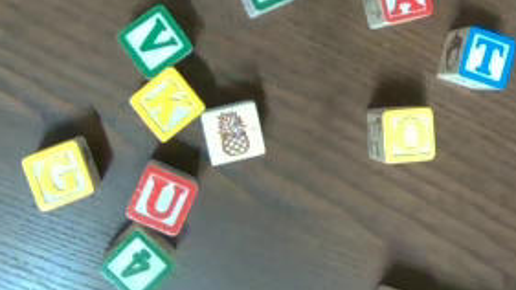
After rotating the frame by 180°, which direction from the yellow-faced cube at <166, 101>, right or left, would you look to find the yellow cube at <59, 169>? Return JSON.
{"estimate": "right"}
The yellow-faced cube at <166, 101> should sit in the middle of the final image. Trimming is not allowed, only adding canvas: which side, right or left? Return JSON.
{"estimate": "left"}
